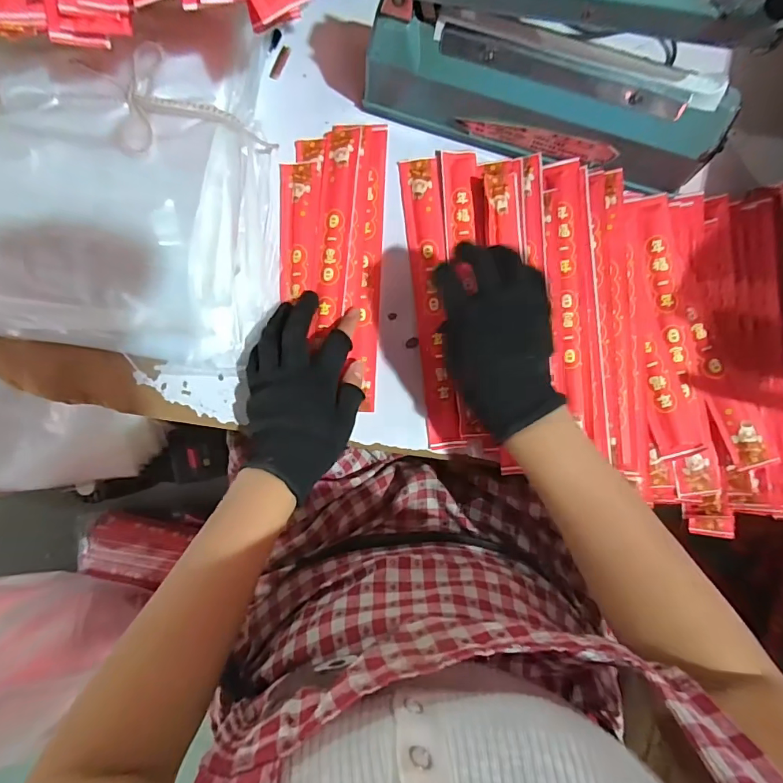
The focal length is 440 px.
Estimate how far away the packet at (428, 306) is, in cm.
42.1
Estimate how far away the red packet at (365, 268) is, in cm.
41.9
